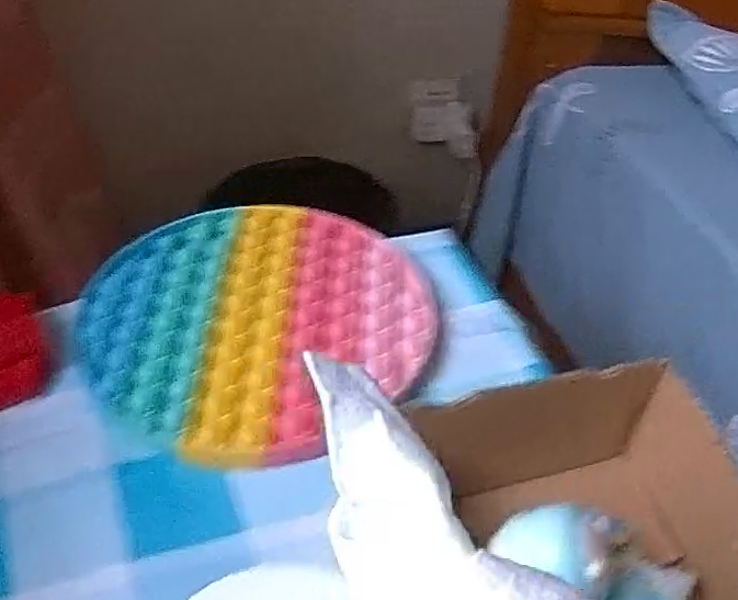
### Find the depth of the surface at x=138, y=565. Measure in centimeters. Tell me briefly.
In this image, the depth of the surface at x=138, y=565 is roughly 33.4 cm.

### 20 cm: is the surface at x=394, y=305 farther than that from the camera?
Yes

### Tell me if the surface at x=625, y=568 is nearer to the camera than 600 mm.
Yes

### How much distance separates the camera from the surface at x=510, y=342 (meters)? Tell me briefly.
From the viewpoint of this photo, the surface at x=510, y=342 is 0.457 m away.

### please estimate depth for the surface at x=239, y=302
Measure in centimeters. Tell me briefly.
The depth of the surface at x=239, y=302 is 45.1 cm.

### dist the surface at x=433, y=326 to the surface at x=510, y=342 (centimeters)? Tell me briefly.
The straight-line distance between the surface at x=433, y=326 and the surface at x=510, y=342 is 4.6 cm.

